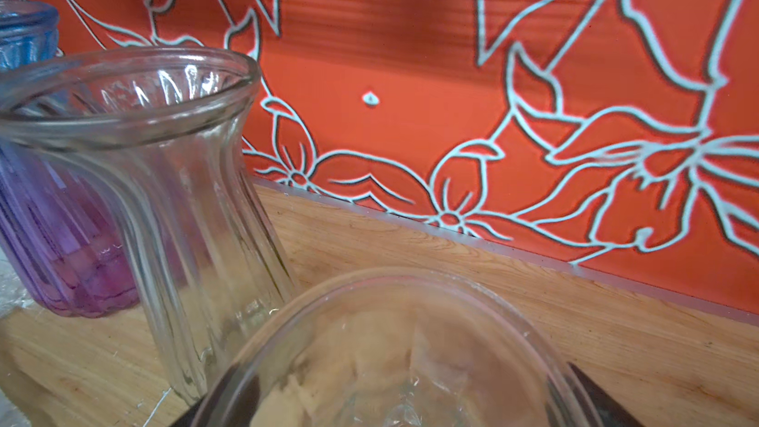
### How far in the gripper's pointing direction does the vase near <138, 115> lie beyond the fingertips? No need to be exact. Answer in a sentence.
The fingertips would draw level with the vase near <138, 115> after a forward move of 5 cm.

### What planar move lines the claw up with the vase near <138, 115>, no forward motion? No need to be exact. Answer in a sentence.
Pointing the fingers straight at the vase near <138, 115> calls for a shift of 10 cm to the left and 7 cm up.

